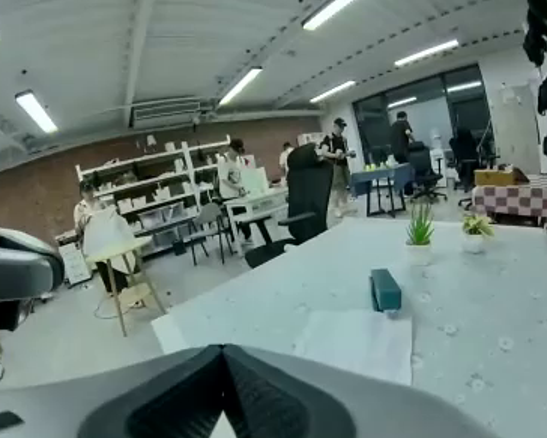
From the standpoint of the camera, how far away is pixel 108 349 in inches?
52.02

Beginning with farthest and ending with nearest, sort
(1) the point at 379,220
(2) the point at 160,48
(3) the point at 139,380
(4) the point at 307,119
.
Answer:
(4) the point at 307,119 > (2) the point at 160,48 > (1) the point at 379,220 > (3) the point at 139,380

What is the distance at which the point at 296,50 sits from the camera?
3417 millimetres

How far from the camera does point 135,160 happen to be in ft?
11.59

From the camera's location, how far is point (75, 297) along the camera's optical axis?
2.36 metres

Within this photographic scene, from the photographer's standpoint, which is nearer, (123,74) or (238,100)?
(123,74)

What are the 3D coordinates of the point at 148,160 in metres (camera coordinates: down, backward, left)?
(-1.151, -3.760, 2.310)

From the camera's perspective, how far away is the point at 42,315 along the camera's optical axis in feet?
6.07

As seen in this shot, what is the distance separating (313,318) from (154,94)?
4.50m

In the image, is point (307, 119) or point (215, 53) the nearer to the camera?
point (215, 53)

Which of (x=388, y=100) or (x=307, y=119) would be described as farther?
(x=307, y=119)

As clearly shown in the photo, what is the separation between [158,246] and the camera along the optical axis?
3.76 metres

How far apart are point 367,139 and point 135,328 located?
585.6 cm

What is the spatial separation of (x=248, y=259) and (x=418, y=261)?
4.367 feet

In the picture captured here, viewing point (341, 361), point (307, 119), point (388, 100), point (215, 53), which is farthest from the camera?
point (307, 119)

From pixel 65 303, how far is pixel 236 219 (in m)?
2.75

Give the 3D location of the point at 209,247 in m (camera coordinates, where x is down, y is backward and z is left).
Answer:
(0.500, -3.818, 1.107)

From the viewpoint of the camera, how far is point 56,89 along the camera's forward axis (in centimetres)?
199.4

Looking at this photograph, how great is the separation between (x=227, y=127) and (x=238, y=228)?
2827 mm

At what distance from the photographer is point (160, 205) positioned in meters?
3.88

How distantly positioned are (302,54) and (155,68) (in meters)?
2.49

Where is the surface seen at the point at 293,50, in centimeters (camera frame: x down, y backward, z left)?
(-279.9, -340.2, -45.2)

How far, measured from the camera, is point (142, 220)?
3.58 metres
